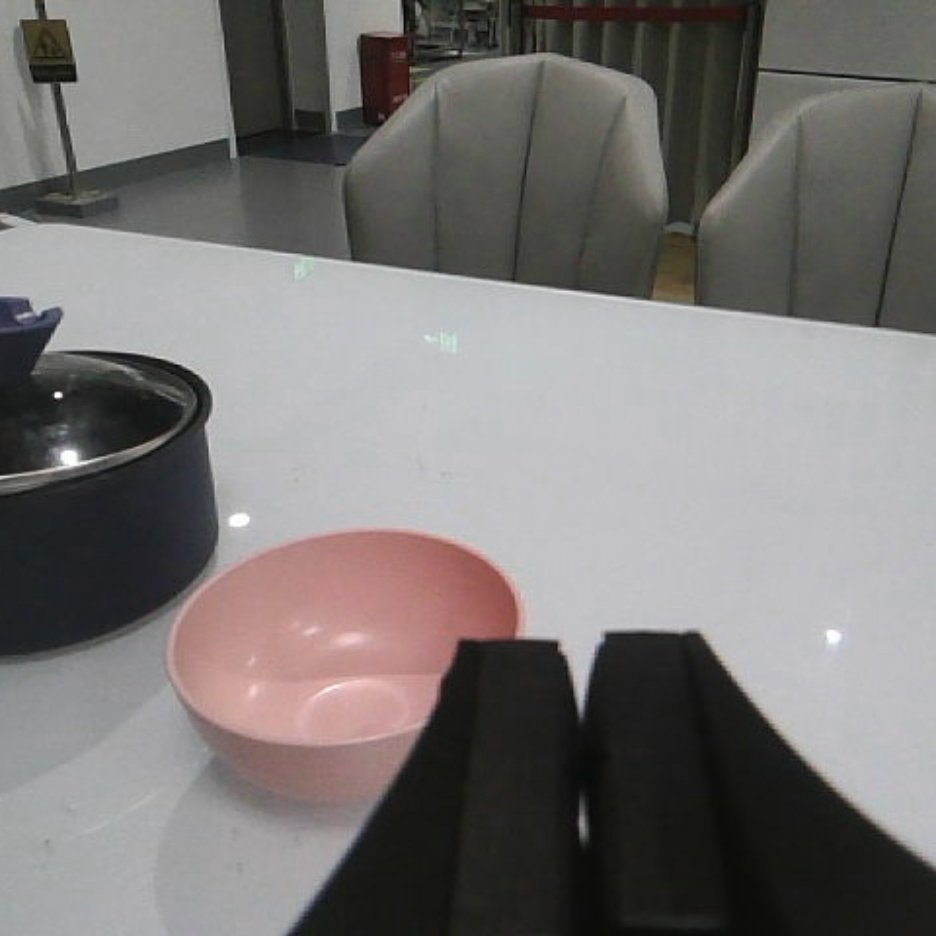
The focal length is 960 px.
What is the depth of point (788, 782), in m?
0.08
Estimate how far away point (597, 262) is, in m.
1.34
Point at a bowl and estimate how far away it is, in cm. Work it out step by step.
Position in the image: (311, 658)
Opposite edges: (226, 764), (424, 535)
Size in pixels = √((424 − 226)² + (764 − 535)²) = 303 px
True size ≈ 12.9 cm
Distance from the camera = focal length × true size ÷ size in pixels = 960 × 12.9 ÷ 303 = 40.9 cm
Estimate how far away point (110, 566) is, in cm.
43.1
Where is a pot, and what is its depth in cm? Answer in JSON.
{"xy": [77, 476], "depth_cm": 40.3}
